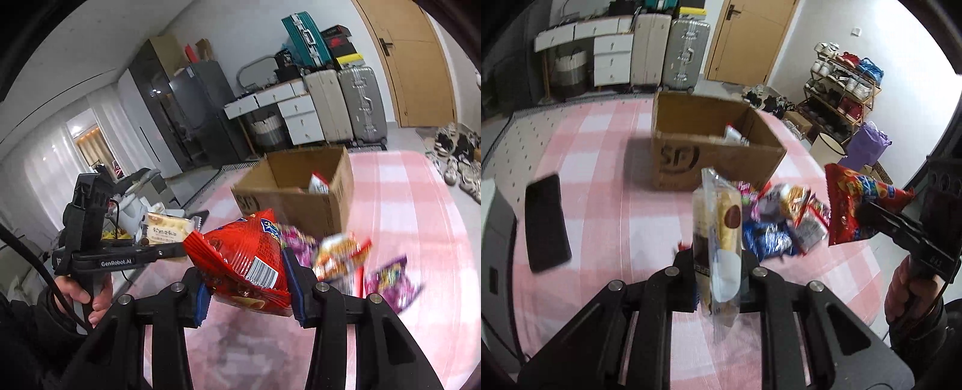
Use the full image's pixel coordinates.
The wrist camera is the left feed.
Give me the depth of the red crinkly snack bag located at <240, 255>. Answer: 0.10 meters.
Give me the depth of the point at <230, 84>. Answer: 2.29 meters.
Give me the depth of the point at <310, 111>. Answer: 1.70 meters.
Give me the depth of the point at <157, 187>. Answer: 1.93 meters.
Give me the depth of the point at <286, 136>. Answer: 2.15 meters.
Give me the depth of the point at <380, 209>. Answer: 0.30 meters.
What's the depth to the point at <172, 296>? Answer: 0.07 meters.
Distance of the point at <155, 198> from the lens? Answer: 1.52 meters.
